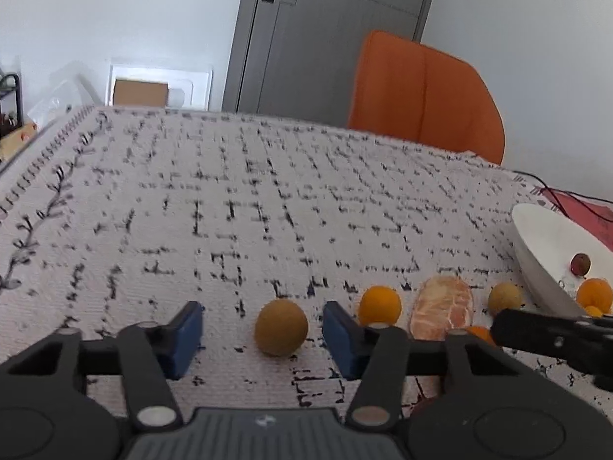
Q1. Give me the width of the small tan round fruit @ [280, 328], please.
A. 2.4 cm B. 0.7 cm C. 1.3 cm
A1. A.

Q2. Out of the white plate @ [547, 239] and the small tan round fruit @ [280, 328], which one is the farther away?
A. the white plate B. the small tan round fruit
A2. A.

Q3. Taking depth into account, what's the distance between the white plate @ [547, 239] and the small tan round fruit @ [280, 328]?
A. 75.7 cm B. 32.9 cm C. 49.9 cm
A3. B.

